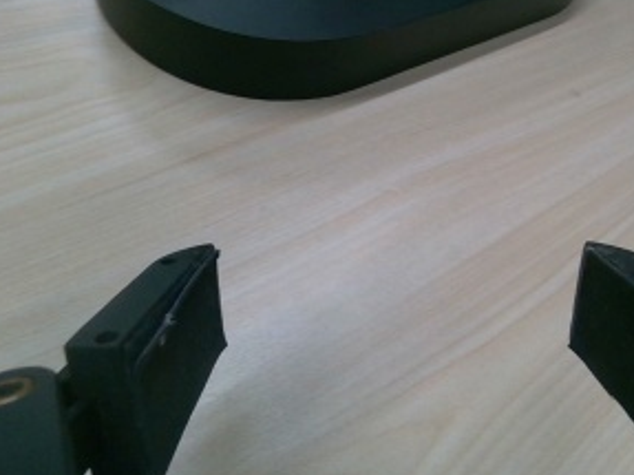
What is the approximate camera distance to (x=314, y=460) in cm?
13.3

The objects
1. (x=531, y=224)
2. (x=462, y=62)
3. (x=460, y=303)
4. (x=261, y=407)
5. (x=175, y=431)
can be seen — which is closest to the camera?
(x=175, y=431)

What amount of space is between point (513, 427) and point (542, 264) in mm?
64

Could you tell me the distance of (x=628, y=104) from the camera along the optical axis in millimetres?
236

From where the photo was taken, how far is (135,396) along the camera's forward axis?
6.7 cm

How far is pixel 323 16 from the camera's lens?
193mm

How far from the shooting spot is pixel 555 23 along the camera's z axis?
265mm

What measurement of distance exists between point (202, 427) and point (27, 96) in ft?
0.445

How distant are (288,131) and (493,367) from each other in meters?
0.116

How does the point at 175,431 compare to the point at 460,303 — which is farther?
the point at 460,303

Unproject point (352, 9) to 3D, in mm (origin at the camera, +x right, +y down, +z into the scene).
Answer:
(15, -95, 199)

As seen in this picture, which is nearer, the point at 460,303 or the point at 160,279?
the point at 160,279

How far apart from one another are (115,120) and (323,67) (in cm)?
8.0

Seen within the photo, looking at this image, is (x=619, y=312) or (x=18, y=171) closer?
(x=619, y=312)

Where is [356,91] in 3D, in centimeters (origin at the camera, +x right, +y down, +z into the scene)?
(1.8, -6.4, 21.0)

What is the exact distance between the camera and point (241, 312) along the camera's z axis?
151mm

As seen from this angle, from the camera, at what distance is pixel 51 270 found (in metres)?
0.150

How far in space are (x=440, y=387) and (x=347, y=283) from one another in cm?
4.5

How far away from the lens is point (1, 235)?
0.503ft

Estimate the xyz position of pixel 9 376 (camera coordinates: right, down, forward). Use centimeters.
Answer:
(-4.2, 1.9, 6.8)

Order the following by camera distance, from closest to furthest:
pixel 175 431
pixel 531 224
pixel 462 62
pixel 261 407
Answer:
pixel 175 431, pixel 261 407, pixel 531 224, pixel 462 62

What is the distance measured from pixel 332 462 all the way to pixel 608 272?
0.090 m

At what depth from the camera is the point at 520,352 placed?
0.514 ft
